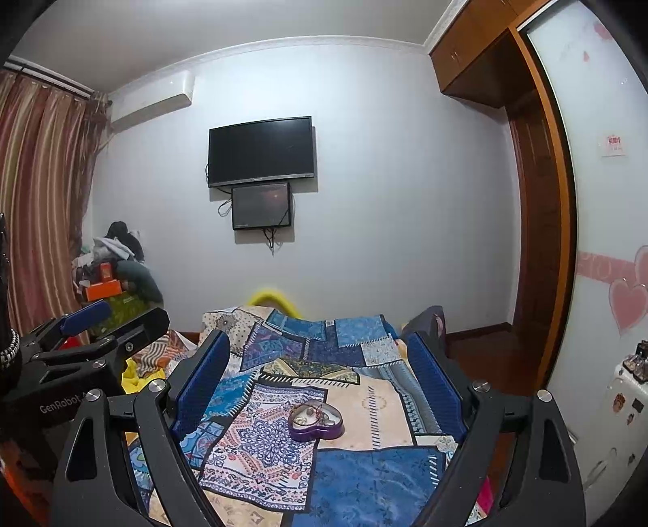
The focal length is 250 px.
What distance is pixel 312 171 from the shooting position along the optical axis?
1.547 meters

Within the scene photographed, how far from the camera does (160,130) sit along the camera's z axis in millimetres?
1531

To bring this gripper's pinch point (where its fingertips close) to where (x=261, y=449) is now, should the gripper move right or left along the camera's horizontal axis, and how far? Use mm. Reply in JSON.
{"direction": "left", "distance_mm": 94}

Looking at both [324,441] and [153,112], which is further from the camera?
[153,112]

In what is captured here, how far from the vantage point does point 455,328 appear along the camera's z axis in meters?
1.798

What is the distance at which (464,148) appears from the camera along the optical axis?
61.32 inches

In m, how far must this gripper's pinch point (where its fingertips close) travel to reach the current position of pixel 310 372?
0.509

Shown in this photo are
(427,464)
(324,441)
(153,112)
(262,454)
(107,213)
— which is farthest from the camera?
(107,213)

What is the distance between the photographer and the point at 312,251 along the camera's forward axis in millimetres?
1692

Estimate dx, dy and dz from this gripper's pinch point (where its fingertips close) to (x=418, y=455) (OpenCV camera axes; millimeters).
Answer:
(161, 259, 159)

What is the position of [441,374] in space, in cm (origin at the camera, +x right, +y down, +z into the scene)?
(5.7, 4.8, 9.6)

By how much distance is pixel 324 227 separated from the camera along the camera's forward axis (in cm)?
166.5

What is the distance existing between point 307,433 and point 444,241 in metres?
1.693

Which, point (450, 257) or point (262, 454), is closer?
point (262, 454)

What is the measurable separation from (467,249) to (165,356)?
2.104 m

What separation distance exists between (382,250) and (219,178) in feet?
4.020

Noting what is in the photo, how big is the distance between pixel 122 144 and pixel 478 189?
3.055 metres

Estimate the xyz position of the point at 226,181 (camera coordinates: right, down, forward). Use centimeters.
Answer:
(-60.3, -58.5, 154.7)

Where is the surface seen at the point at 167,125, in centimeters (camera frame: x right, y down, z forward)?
(-120.6, -116.1, 152.5)

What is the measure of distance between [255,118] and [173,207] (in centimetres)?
89.7

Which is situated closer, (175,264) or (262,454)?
(262,454)

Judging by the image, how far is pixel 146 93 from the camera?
1343 mm

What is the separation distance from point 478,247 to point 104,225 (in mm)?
3212

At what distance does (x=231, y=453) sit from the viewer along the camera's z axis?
308mm

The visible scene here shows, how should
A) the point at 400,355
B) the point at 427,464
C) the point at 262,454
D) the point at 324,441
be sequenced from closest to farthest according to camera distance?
the point at 427,464, the point at 262,454, the point at 324,441, the point at 400,355

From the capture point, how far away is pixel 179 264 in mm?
1703

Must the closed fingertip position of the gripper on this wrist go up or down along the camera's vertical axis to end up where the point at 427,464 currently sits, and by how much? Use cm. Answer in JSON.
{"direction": "down", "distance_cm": 25.8}
